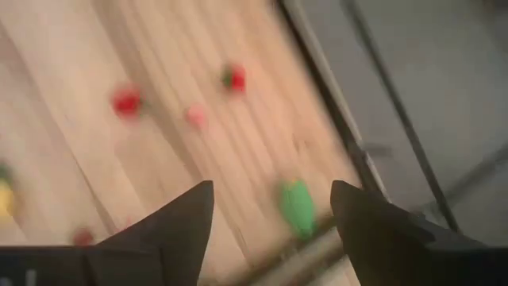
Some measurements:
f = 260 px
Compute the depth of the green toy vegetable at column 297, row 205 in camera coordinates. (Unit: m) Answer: 0.438m.
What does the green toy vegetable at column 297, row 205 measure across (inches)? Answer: Close to 2.3in.
